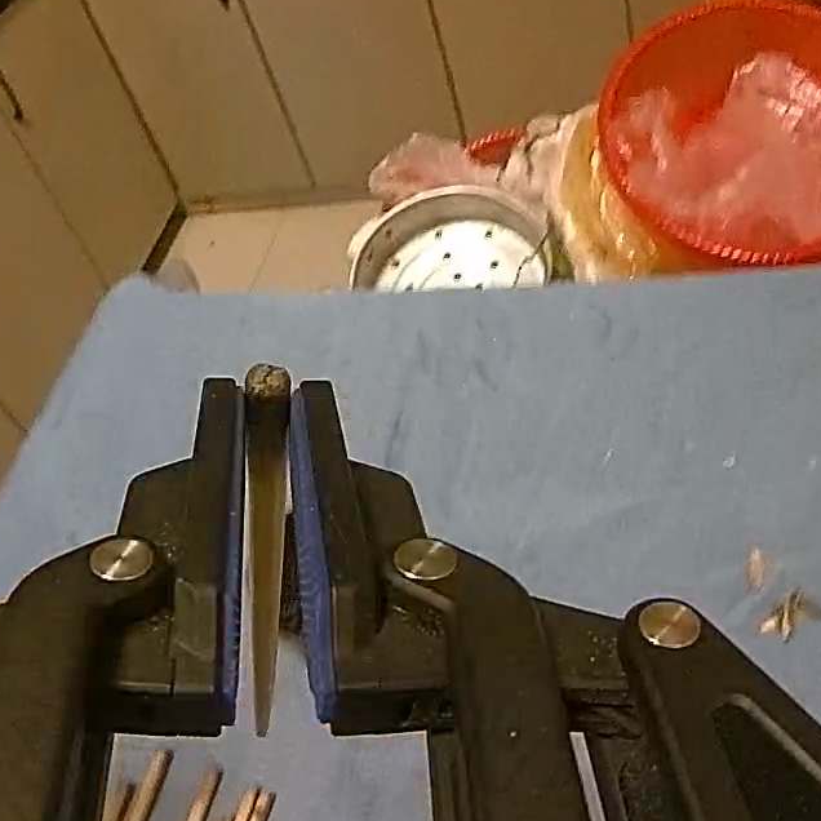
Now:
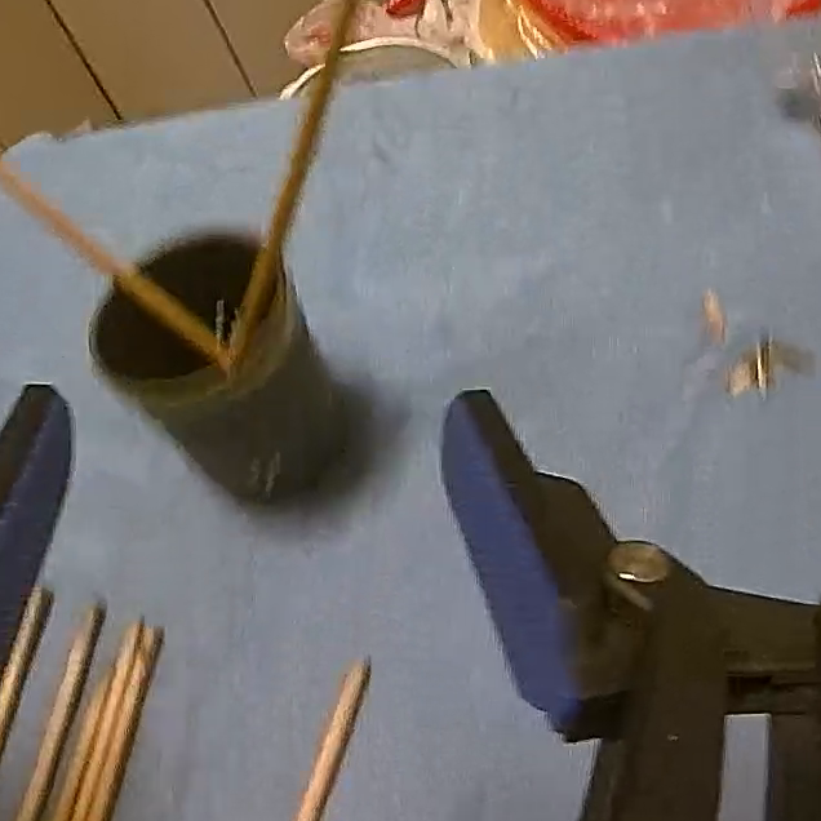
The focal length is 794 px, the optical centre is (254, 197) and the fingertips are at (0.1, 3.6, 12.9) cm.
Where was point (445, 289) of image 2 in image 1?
[533, 515]
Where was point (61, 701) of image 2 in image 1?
out of view
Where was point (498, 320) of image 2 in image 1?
[577, 552]
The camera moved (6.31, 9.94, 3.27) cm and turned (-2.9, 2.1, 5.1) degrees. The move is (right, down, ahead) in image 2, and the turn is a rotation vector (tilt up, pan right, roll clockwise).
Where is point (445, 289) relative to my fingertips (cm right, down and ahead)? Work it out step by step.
Match in image 1: (533, 515)
Lens distortion: too large to triangulate
Depth by eye ~ 38.2 cm
Right of the camera ~ 9.4 cm
Down from the camera ~ 4.6 cm
From the fingertips = (right, down, depth) - fingertips = (9.4, 4.6, 38.2) - (0.1, 3.6, 12.9) = (9.3, 1.0, 25.3) cm
If I closed now, would that point be between the fingertips? no
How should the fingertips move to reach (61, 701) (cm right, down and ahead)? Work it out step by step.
Match in image 1: out of view, so can't triangulate
Depth by eye ~ 28.5 cm
Right of the camera ~ -8.4 cm
Down from the camera ~ 21.8 cm
From the fingertips = (right, down, depth) - fingertips = (-8.4, 21.8, 28.5) - (0.1, 3.6, 12.9) = (-8.5, 18.2, 15.6) cm
If I closed now, would that point be between the fingertips? no
